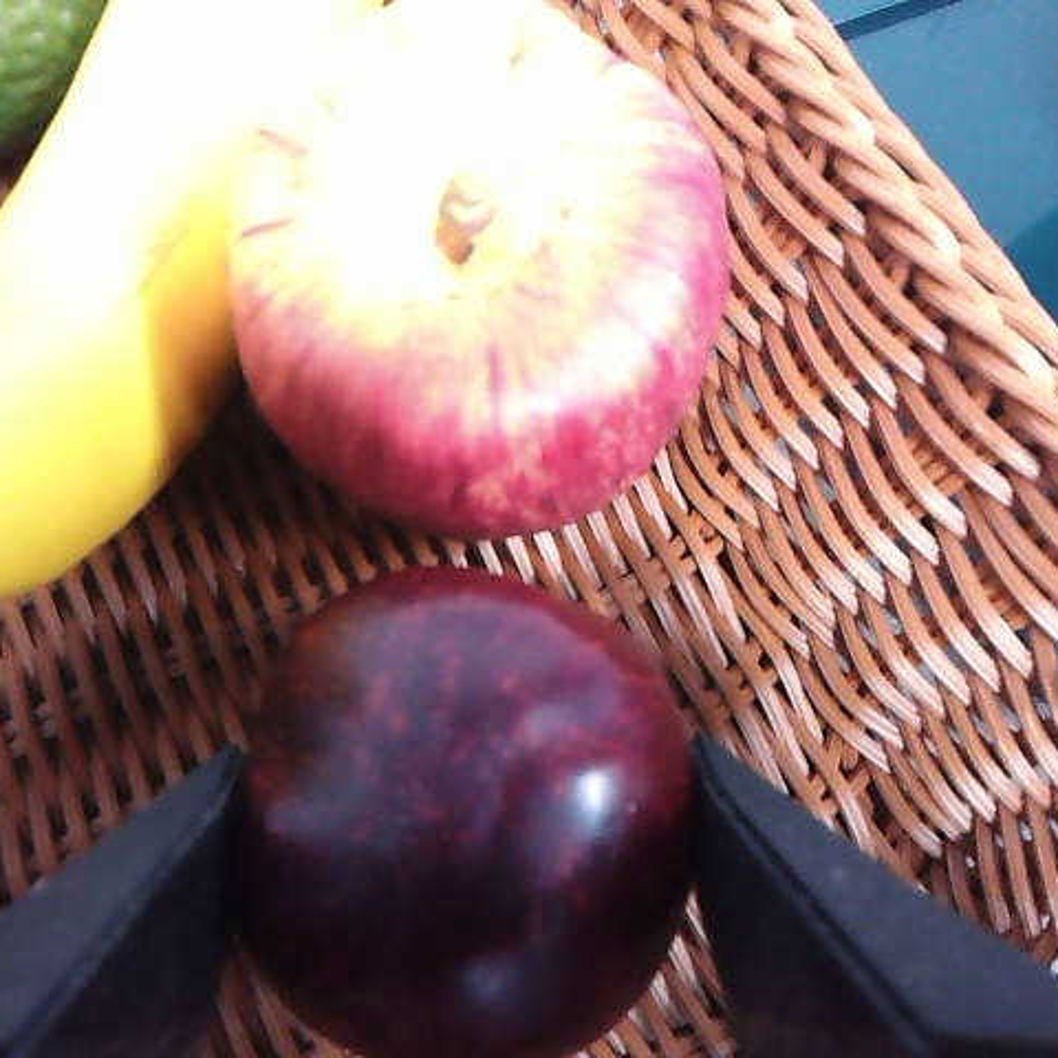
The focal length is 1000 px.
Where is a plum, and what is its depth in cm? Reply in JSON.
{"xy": [468, 805], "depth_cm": 9.6}
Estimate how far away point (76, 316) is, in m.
0.130
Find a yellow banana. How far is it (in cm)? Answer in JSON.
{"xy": [14, 400], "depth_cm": 11.9}
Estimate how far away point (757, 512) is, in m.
0.166
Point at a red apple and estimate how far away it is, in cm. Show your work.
Pixel: (477, 265)
Endpoints: (327, 480), (629, 64)
Apparent size = sqrt((629 - 327)^2 + (480 - 64)^2) = 514 px
Real size: about 6.6 cm
Distance from the camera = focal length * real size / apparent size = 1000 * 6.6 / 514 = 12.8 cm
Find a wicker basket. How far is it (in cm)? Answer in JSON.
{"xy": [898, 505], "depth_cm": 14.4}
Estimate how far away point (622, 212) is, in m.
0.121
